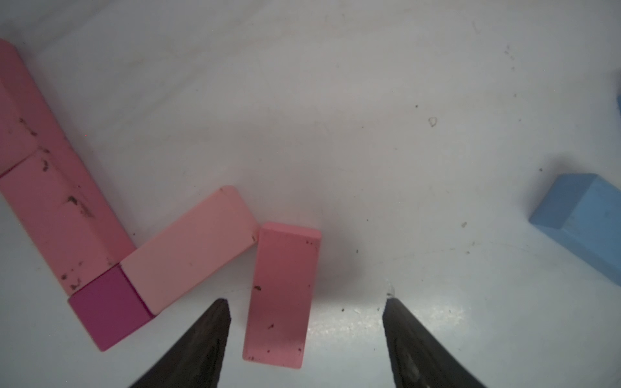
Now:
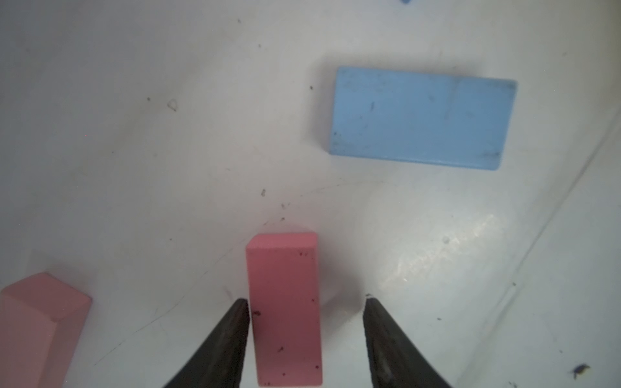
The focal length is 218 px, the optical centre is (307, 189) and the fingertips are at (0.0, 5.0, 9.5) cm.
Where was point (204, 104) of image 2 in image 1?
[456, 135]
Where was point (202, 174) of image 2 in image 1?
[424, 185]
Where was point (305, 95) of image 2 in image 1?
[533, 172]
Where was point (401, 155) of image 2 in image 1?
[607, 256]
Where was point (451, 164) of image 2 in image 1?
out of view
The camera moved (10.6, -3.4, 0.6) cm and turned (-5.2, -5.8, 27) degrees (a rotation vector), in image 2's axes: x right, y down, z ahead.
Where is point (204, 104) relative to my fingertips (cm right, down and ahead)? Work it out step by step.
Same point in image 1: (456, 135)
Lens distortion: small
Corrected for the turn = (456, 135) rotated by (5.2, 5.8, -27) degrees = (446, 34)
Disparity in x = 446 − 204 = 242 px
Pixels from centre = 446 − 307 = 139 px
Depth = (focal length × move right − pixels from centre × move ahead) / disparity = (218 × 10.6 − 139 × 0.6) / 242 = (2310.8 − 83.4) / 242 = 2227.4 / 242 = 9.2 cm
Right of the camera ≈ -4.4 cm
Down from the camera ≈ -3.3 cm
Offset = (right, down, depth) − fingertips = (-4.4, -3.3, 9.2) − (0.0, 5.0, 9.5) = (-4.4, -8.3, -0.3) cm
Between the fingers? no
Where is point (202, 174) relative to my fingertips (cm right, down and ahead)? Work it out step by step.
Same point in image 1: (424, 185)
Lens distortion: small
Corrected for the turn = (424, 185) rotated by (5.2, 5.8, -27) degrees = (435, 103)
Disparity in x = 435 − 202 = 233 px
Pixels from centre = 435 − 307 = 128 px
Depth = (focal length × move right − pixels from centre × move ahead) / disparity = (218 × 10.6 − 128 × 0.6) / 233 = (2310.8 − 76.8) / 233 = 2234 / 233 = 9.6 cm
Right of the camera = (x − centre x) × depth / focal length = (202 − 307) × 9.6 / 218 = -4.6 cm
Down from the camera = (y − centre y) × depth / focal length = (174 − 189) × 9.6 / 218 = -0.7 cm
Offset = (right, down, depth) − fingertips = (-4.6, -0.7, 9.6) − (0.0, 5.0, 9.5) = (-4.6, -5.7, 0.1) cm
Between the fingers? no
